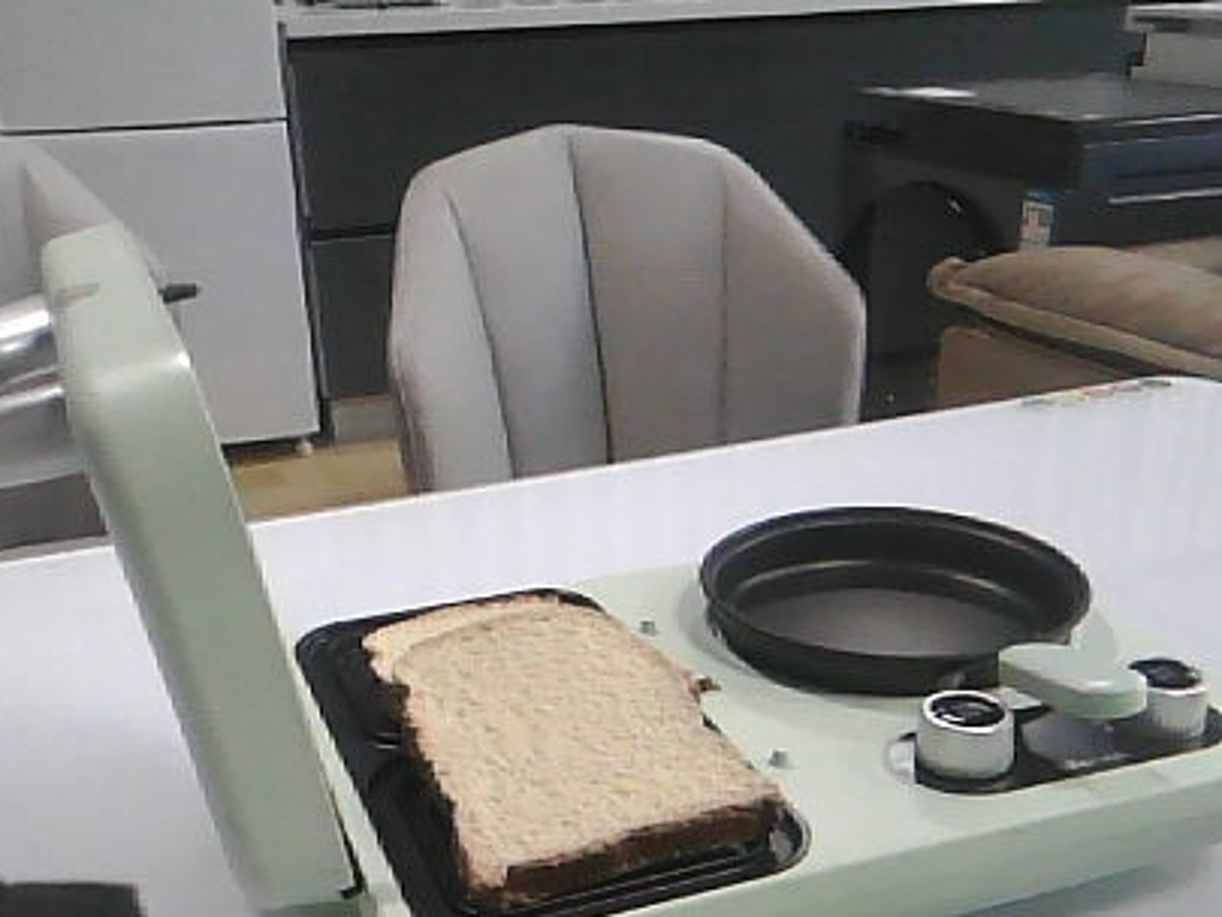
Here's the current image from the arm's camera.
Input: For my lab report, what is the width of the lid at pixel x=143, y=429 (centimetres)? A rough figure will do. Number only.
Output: 3
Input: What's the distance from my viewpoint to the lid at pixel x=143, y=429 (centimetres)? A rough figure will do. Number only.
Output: 35
